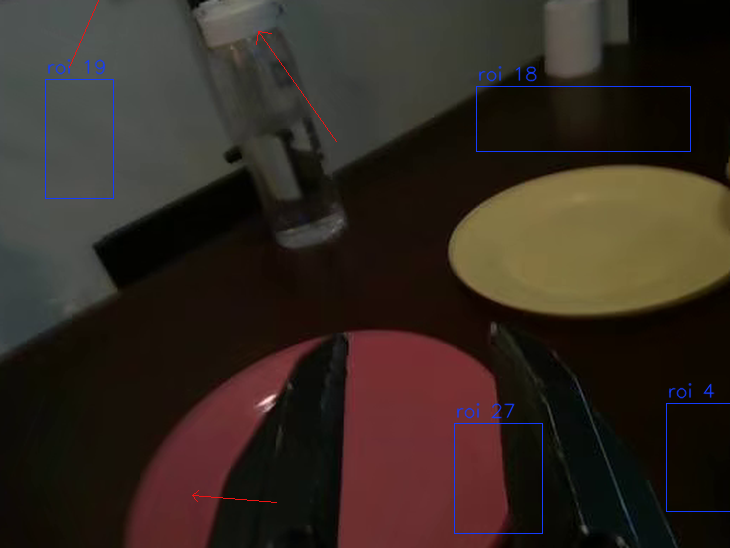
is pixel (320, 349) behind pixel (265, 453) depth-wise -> Yes.
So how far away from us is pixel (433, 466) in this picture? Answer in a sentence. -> Pixel (433, 466) is at a depth of 27.9 cm.
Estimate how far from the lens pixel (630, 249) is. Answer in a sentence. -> The range from the camera to pixel (630, 249) is 39.5 cm.
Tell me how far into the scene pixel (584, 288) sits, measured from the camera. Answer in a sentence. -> The distance from the camera to pixel (584, 288) is 37.3 cm.
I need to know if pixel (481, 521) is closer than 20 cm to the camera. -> No.
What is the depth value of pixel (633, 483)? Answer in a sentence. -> Pixel (633, 483) is at a depth of 6.9 cm.
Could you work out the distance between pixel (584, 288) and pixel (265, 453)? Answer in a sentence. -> The real-world distance between pixel (584, 288) and pixel (265, 453) is approximately 33.8 cm.
